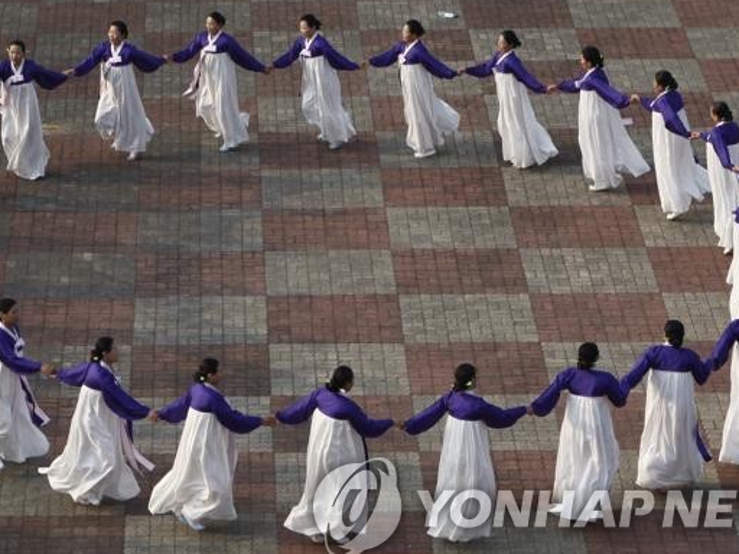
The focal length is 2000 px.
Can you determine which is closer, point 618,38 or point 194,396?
point 194,396

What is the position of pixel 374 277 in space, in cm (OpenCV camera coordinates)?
(6, 1, 2332)

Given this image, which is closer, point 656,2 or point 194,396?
point 194,396

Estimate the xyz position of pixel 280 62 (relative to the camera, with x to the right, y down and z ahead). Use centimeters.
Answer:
(-113, -272, 2539)

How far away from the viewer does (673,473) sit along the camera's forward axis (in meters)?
20.0

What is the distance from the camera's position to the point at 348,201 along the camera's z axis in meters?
24.8

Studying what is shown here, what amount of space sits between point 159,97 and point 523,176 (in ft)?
17.0

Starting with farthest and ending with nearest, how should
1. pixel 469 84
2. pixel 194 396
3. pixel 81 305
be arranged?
pixel 469 84
pixel 81 305
pixel 194 396

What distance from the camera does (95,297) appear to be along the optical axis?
22.8 metres

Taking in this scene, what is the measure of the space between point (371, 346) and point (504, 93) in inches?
187

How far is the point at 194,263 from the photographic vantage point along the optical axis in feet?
77.3

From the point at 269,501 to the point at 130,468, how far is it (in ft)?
4.62

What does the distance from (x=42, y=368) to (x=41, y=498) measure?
1407 mm

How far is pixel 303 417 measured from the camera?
748 inches

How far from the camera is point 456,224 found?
24366 millimetres

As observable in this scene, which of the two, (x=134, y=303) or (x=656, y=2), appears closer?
(x=134, y=303)

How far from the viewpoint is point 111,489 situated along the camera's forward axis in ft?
64.5

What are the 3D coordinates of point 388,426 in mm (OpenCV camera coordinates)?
(184, 1411, 18956)

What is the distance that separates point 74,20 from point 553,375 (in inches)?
413

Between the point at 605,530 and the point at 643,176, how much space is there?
274 inches

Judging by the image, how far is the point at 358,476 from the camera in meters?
19.3

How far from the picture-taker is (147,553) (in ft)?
63.0

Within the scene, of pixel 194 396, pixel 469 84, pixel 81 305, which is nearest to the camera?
pixel 194 396
